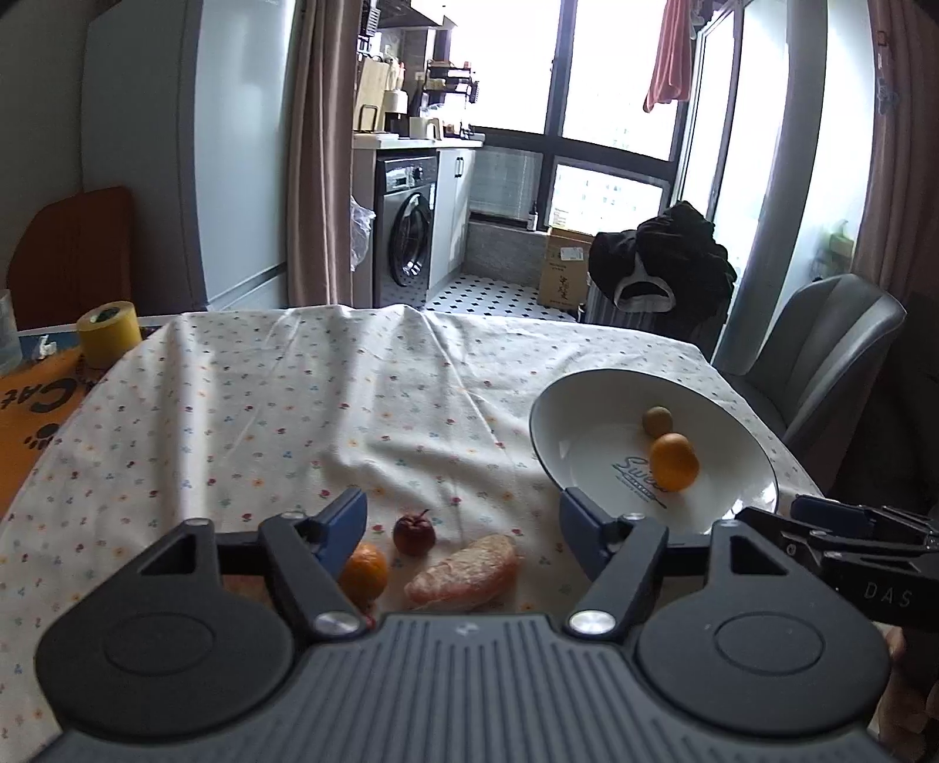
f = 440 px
the small red fruit seen at (412, 536) width: 0.025 metres
distance camera to the bowl seen at (591, 444): 0.339 metres
depth reading for the small red fruit seen at (412, 536): 0.239 metres
